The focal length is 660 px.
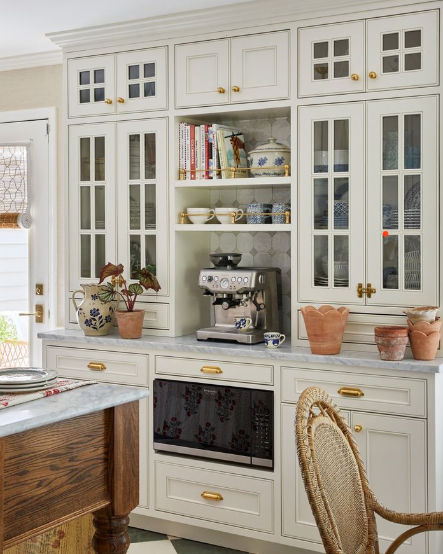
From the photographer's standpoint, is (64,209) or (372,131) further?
(64,209)

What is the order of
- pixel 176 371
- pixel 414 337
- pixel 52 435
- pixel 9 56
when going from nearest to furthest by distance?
pixel 52 435 < pixel 414 337 < pixel 176 371 < pixel 9 56

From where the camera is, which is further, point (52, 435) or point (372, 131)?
point (372, 131)

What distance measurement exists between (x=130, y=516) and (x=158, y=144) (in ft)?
6.71

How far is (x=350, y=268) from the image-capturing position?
10.3 feet

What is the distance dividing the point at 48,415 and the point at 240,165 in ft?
7.37

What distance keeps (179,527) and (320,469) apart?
199 cm

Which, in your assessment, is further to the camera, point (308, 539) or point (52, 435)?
point (308, 539)

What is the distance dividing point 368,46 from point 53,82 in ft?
7.52

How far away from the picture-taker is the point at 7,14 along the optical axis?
356 cm

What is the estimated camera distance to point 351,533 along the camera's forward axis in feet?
5.93

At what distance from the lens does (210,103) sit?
11.4 feet

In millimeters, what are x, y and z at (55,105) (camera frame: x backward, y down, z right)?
(-4442, -1150, -1114)

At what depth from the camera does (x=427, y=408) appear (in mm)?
2789

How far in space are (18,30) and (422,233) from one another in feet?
8.55

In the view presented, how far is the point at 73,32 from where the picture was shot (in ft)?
12.3

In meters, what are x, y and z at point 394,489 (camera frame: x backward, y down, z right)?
(-2.88, 0.93, 0.75)

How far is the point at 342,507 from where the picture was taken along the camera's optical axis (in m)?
1.79

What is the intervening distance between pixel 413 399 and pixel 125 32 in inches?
96.2

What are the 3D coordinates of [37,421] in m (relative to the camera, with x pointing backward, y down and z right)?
(-1.55, 0.34, -0.43)

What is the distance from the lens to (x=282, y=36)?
325 centimetres

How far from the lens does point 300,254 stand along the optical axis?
326 centimetres

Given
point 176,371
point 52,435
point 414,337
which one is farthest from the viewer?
point 176,371
